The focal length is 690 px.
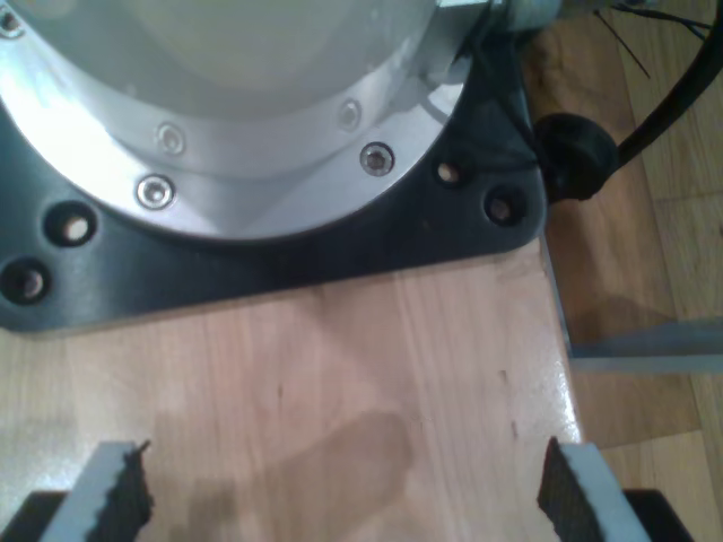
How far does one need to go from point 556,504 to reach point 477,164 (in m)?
0.098

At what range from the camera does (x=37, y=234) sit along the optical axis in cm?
17.0

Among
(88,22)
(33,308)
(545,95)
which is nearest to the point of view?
(88,22)

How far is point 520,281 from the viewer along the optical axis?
0.623 feet

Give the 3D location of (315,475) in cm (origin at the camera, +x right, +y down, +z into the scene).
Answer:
(-1.2, 5.1, 17.7)

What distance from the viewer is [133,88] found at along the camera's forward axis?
0.306 feet

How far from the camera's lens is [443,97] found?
165 mm

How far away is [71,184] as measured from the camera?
160 millimetres

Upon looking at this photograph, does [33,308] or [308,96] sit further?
[33,308]

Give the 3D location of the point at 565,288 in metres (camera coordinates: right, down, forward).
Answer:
(0.282, 0.017, 0.961)

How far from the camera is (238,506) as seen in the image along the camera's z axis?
174 mm

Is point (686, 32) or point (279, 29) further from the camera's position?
point (686, 32)

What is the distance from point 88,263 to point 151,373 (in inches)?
1.23

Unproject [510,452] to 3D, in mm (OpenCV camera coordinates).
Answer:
(39, 47, 184)

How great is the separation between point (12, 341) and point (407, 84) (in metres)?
0.119

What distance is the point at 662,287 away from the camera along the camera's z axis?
38.68 inches

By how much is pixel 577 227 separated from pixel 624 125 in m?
0.186

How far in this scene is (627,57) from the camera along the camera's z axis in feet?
3.419

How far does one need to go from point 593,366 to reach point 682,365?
0.430ft

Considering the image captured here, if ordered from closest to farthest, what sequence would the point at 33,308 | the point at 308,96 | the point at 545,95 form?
the point at 308,96 → the point at 33,308 → the point at 545,95

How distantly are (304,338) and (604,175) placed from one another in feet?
0.308

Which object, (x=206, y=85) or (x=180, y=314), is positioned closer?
(x=206, y=85)

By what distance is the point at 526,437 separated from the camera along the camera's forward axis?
185mm
